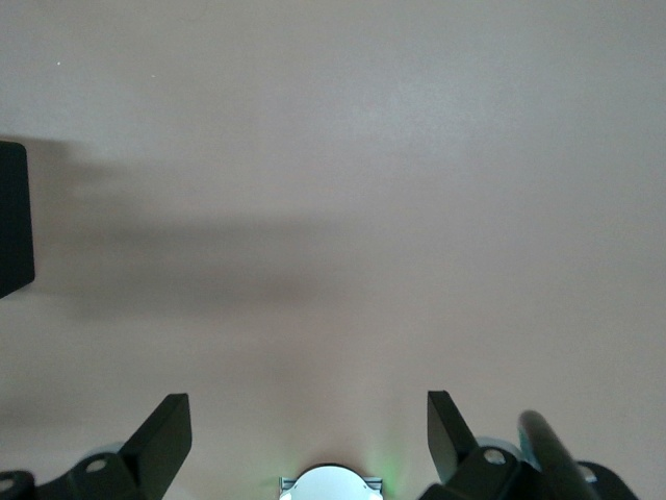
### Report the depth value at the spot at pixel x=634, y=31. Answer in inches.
21.5 inches.

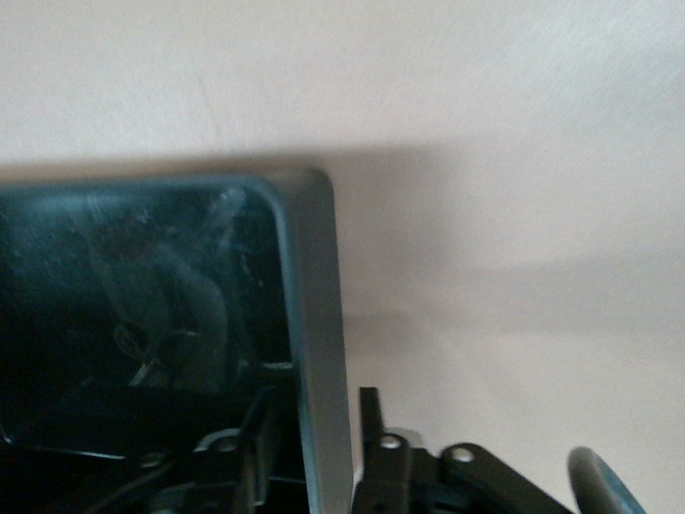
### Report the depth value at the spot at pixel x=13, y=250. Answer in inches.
9.5 inches.

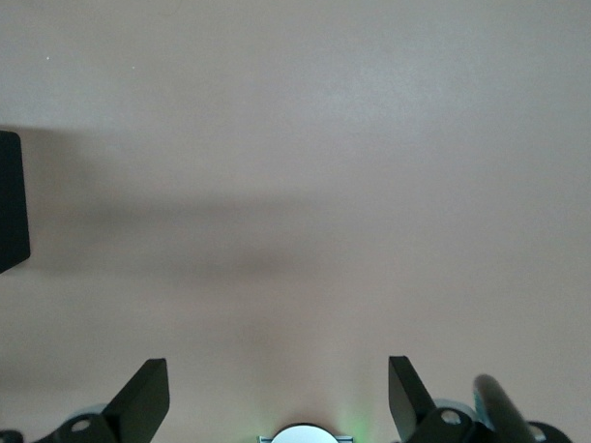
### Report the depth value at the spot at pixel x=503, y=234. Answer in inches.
23.9 inches.

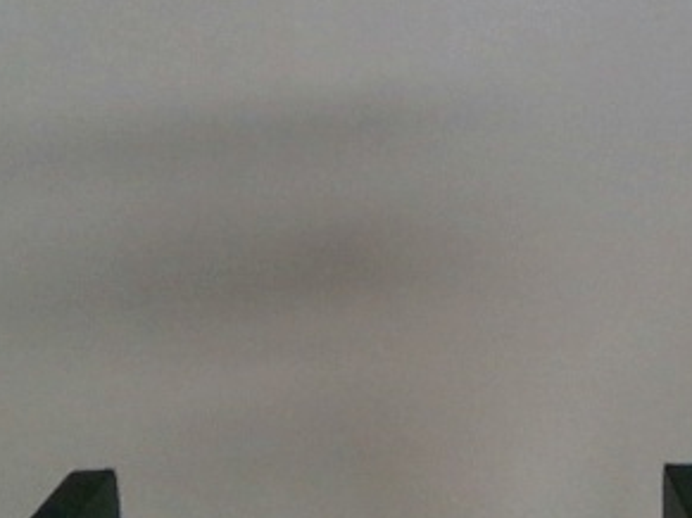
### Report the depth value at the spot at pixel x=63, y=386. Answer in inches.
28.2 inches.

